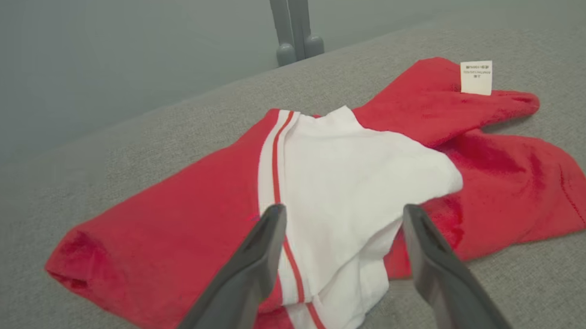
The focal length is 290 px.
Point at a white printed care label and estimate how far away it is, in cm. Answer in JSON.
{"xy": [476, 69], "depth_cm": 24.1}
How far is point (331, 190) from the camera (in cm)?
17.9
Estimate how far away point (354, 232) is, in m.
0.160
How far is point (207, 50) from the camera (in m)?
0.539
